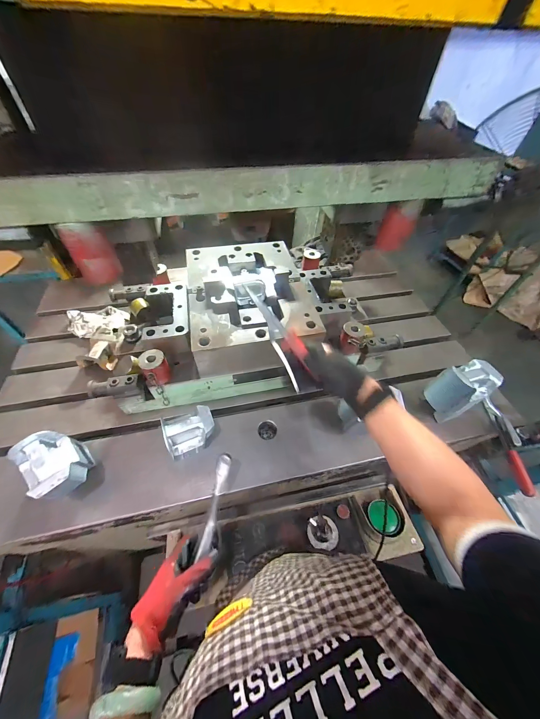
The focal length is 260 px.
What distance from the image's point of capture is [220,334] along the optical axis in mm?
526

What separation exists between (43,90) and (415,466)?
0.624 meters

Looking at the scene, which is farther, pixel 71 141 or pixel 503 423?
pixel 503 423

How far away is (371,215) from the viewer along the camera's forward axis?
0.487m

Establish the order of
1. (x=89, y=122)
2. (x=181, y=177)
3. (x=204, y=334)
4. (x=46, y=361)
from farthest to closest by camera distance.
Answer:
(x=46, y=361)
(x=204, y=334)
(x=89, y=122)
(x=181, y=177)

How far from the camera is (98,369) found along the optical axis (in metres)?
0.679

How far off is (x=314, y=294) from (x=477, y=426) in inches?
21.84

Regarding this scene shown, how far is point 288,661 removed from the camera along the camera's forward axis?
195 mm

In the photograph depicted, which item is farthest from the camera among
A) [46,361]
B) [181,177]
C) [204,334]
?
[46,361]

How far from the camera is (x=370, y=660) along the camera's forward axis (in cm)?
18.4

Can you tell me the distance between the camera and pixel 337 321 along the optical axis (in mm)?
660

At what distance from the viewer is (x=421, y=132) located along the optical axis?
0.393 m

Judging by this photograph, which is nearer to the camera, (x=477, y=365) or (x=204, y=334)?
(x=204, y=334)

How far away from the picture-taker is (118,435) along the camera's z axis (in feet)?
1.921

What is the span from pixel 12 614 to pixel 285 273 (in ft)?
3.143

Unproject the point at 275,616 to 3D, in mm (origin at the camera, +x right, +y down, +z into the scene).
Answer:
(5, 220, 226)

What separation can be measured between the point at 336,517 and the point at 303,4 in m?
0.752

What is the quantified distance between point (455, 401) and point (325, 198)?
520 millimetres

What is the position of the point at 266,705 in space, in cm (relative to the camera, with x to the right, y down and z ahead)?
(-0.2, 23.3, 17.7)

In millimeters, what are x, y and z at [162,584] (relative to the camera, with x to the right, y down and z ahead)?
(-147, 310, 363)

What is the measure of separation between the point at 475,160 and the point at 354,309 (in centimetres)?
42.2

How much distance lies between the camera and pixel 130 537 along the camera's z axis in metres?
1.058

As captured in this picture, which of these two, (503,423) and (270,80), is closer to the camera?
(270,80)
